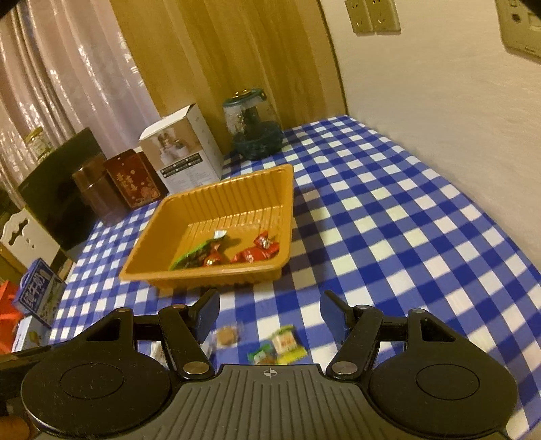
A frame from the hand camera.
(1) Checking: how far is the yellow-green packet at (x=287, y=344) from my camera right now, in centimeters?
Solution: Looks like 25.3 cm.
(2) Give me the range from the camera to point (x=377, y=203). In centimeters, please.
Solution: Somewhere near 38.0 cm.
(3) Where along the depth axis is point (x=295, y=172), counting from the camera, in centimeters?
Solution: I'd estimate 52.1 cm.
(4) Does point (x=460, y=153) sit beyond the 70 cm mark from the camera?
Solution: nope
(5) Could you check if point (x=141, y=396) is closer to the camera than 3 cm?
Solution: nope
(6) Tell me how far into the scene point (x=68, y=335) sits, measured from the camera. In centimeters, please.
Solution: Looks like 36.5 cm.
